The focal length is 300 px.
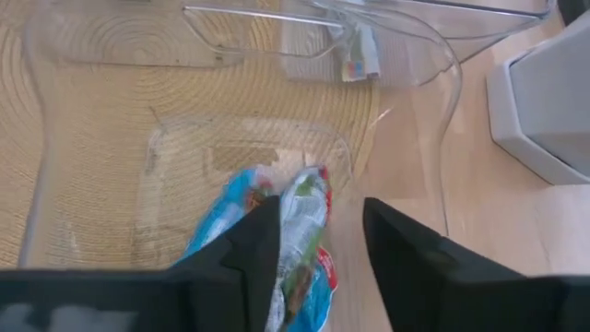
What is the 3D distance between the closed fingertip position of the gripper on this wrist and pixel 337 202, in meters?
0.112

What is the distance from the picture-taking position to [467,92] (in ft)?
0.870

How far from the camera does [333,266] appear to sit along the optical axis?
0.626ft

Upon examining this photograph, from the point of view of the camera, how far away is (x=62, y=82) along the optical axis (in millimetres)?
206

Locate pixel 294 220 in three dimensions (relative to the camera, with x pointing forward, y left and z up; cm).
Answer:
(17.1, 0.0, -3.2)

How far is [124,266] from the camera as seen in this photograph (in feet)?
0.605

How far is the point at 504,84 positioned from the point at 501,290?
0.268 metres

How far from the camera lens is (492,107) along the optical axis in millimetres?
259

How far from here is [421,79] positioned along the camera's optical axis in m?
0.258

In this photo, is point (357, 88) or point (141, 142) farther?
point (357, 88)

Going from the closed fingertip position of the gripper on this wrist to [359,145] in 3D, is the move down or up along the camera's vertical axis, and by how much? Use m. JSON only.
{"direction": "up", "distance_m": 0.034}

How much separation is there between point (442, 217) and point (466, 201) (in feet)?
0.085

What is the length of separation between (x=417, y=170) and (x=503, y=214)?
0.082 metres

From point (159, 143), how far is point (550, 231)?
0.318m

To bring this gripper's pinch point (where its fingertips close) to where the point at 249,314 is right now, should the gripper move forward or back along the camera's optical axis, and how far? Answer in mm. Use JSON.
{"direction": "back", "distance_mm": 43}

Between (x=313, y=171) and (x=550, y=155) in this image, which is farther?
(x=550, y=155)

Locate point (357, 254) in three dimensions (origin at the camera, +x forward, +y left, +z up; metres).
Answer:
(0.211, -0.045, -0.065)

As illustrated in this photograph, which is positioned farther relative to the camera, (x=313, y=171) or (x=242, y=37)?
(x=242, y=37)

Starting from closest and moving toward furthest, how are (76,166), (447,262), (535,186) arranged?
(447,262), (76,166), (535,186)

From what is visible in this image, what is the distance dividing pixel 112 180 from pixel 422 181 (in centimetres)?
22.6

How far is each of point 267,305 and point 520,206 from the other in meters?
0.252

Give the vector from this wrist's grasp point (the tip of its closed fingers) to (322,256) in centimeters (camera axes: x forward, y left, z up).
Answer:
(7.2, -0.6, -3.8)

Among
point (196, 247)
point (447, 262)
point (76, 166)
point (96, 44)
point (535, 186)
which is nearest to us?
point (447, 262)

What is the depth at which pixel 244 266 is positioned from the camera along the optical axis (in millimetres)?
61

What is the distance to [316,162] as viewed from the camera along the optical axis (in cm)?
22.3

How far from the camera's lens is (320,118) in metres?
0.233

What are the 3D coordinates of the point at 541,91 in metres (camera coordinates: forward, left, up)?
(0.220, -0.185, 0.055)
